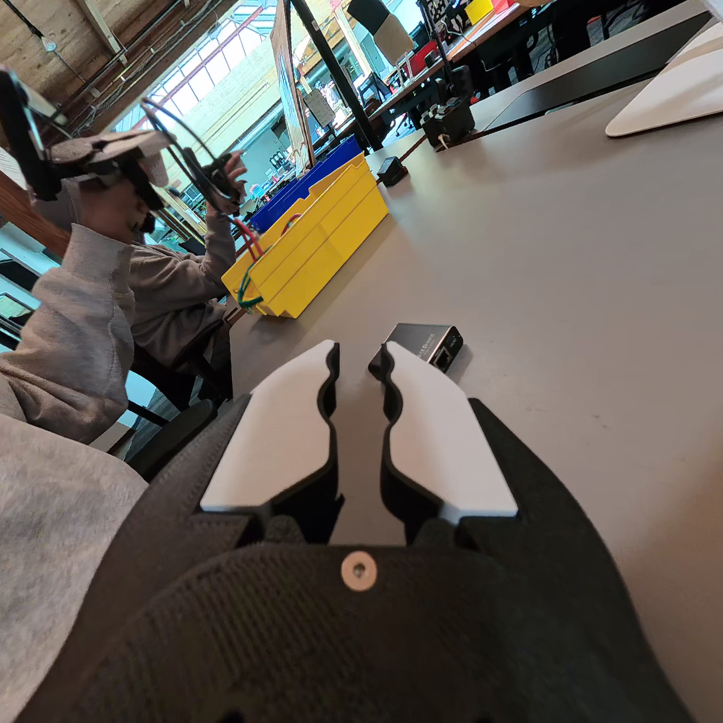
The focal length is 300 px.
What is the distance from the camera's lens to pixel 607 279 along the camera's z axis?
0.626 ft

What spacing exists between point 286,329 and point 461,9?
9.577 feet

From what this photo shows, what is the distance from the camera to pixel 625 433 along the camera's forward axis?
0.445ft

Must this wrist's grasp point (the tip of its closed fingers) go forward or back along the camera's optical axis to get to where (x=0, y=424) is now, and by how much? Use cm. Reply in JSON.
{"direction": "forward", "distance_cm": 11.7}

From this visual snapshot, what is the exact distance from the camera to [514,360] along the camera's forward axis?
0.19 meters

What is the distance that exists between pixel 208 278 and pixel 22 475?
0.93 metres

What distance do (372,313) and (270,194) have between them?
4.87 meters

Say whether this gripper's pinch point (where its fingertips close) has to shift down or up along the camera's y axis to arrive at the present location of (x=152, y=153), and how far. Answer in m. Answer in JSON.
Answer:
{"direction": "up", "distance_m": 0.272}

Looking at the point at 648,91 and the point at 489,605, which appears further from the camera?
the point at 648,91

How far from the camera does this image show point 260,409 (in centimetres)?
8.9

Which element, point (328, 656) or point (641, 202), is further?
point (641, 202)

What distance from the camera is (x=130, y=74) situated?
4.44m

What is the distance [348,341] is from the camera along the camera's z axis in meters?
0.34

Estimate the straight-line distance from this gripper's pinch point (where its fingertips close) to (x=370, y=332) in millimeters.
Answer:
182

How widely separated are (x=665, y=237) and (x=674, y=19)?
16.06 inches

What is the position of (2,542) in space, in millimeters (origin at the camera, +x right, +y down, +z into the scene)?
(-237, 120, 200)

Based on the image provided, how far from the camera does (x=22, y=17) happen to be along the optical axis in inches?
119.94

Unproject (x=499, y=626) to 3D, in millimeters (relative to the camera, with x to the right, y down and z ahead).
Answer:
(20, 39, 45)

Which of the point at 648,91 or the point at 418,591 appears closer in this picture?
the point at 418,591

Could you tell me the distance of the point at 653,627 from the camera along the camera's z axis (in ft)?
0.32

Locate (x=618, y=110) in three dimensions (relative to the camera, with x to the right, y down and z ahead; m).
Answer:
(0.259, -0.254, 0.307)

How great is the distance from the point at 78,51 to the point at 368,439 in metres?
6.65

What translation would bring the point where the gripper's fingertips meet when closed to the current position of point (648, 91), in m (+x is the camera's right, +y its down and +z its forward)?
(0.271, -0.247, 0.140)

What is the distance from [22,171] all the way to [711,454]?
2.114ft

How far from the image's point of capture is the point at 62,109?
159.69 inches

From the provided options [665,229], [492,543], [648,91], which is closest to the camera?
[492,543]

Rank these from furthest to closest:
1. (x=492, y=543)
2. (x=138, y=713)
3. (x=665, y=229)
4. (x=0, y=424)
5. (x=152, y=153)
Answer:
(x=152, y=153) > (x=0, y=424) > (x=665, y=229) > (x=492, y=543) > (x=138, y=713)
